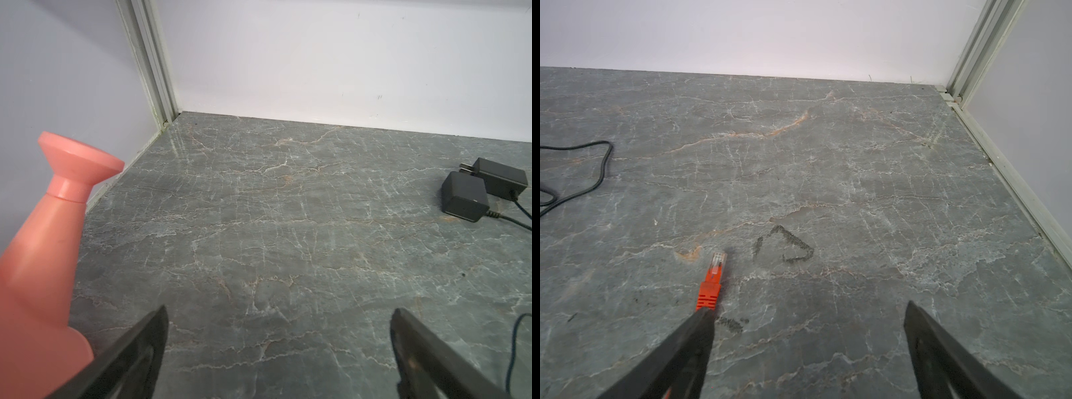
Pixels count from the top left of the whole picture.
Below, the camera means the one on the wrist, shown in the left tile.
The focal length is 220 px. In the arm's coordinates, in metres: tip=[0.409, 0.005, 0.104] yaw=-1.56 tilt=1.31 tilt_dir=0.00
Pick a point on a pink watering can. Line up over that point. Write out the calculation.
Pink watering can: pixel (37, 258)
Going straight down, the gripper lands at: (268, 382)
Offset right in the picture ≈ -0.129 m
Offset up in the picture ≈ 0.037 m
Picture right, in the arm's axes = (cos(yaw), sin(yaw)) = (cos(-1.56), sin(-1.56)) = (0.011, -1.000)
Picture up, in the arm's axes = (-sin(yaw), cos(yaw)) = (1.000, 0.011)
Move = offset right × picture right + offset up × picture up = -0.129 × (0.011, -1.000) + 0.037 × (1.000, 0.011) = (0.036, 0.129) m
New position = tip + move = (0.409, 0.005) + (0.036, 0.129) = (0.445, 0.134) m
Length of the move = √(0.036² + 0.129²) = 0.134 m
Lined up before the move (within 0.02 m)? 0.134 ≥ 0.02, so no
